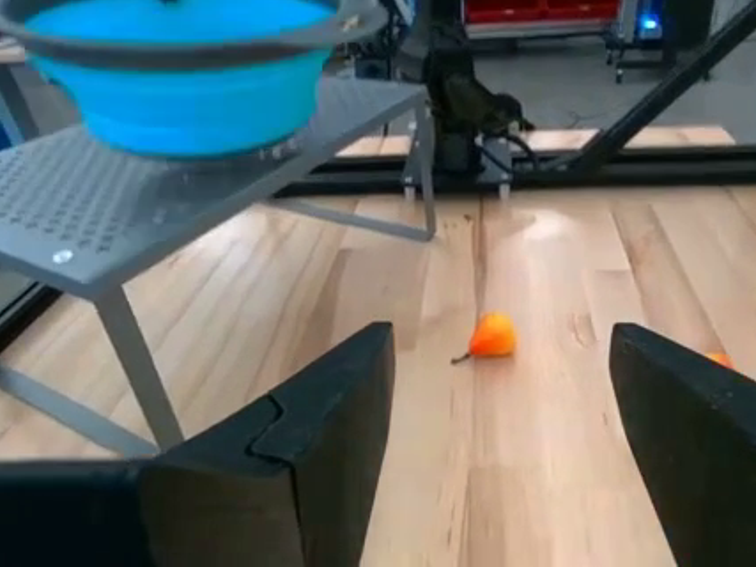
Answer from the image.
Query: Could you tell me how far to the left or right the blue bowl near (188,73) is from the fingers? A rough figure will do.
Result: 6 inches left
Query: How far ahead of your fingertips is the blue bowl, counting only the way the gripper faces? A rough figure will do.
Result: 8 inches
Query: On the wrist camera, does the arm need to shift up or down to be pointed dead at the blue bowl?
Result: Up
